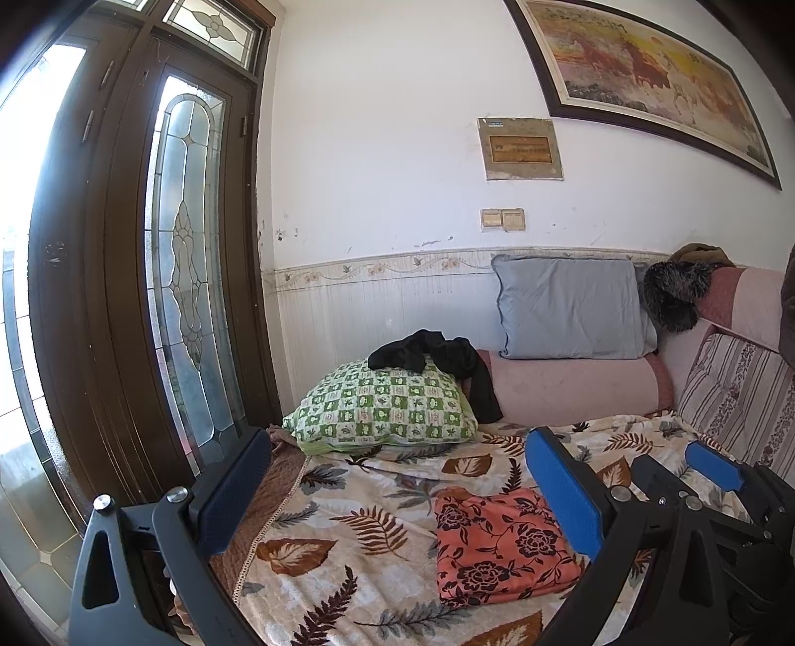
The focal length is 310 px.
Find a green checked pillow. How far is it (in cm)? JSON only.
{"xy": [360, 407], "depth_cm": 80.0}
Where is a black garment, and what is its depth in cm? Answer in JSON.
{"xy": [453, 357], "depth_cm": 94.7}
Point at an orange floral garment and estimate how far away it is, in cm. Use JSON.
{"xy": [503, 546], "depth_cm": 41.3}
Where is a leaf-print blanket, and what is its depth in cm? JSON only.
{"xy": [341, 568], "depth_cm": 42.1}
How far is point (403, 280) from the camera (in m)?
1.187
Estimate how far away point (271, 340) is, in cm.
130.7
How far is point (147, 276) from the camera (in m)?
0.683
